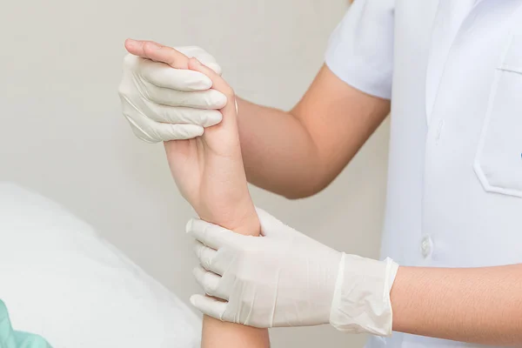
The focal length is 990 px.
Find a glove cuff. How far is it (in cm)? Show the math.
Position in the image: (364, 296)
Endpoints: (359, 332), (368, 258)
Span in pixels = √((368 − 359)² + (332 − 258)²) = 75 px
True span ≈ 7.5 cm
Depth = focal length × true span / span in pixels = 990 × 7.5 / 75 = 99.0 cm
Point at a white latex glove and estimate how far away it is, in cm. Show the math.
Position in the image: (290, 280)
Endpoints: (199, 259), (389, 301)
Span in pixels = √((389 − 199)² + (301 − 259)²) = 195 px
True span ≈ 19.9 cm
Depth = focal length × true span / span in pixels = 990 × 19.9 / 195 = 101.0 cm
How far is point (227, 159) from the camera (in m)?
1.047
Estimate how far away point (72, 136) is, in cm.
147.4
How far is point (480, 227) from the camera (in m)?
1.046
